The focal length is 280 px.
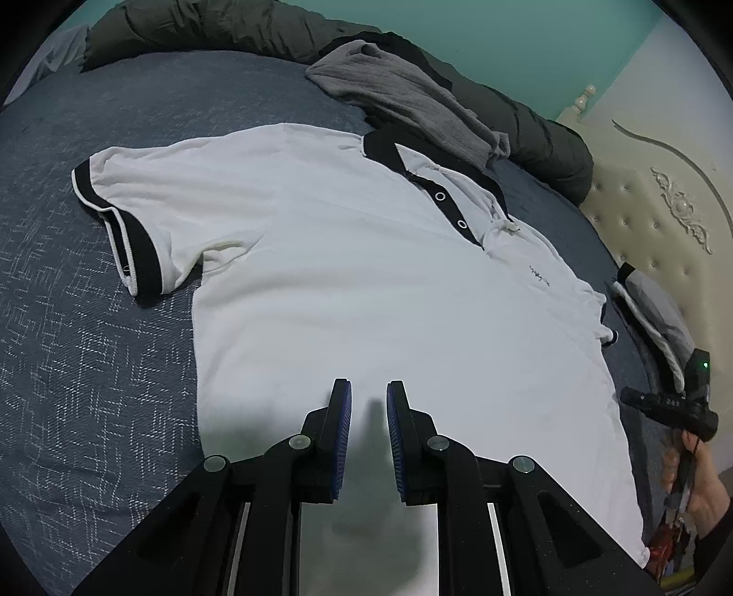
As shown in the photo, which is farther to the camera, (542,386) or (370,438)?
(542,386)

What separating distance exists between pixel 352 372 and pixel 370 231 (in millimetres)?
112

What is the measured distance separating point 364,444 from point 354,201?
18.2 centimetres

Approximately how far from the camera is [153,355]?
0.112 meters

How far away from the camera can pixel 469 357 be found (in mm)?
192

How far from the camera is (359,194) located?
231mm

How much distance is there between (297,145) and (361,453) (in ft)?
0.845

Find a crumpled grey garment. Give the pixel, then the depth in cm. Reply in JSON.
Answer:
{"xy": [404, 96], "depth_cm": 41.7}

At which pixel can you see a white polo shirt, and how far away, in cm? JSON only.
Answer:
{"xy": [366, 276], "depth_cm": 18.6}

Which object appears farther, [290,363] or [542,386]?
[542,386]

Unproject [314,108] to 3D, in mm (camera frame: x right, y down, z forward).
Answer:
(-77, -307, 339)

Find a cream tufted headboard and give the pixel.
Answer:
[651,207]

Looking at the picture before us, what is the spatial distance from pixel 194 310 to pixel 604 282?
33.55 inches

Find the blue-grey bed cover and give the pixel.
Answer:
[83,367]

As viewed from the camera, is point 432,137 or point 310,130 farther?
point 432,137

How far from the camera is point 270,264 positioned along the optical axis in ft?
0.511

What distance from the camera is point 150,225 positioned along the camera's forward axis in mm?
122

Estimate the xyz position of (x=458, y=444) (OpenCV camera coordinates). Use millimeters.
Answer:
(28, 40, 76)

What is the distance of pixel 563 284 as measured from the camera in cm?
36.7

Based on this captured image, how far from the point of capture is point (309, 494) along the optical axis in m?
0.065

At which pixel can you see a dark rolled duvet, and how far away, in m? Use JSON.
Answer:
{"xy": [540, 133], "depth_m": 0.670}

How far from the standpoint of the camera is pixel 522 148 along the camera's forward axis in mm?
690
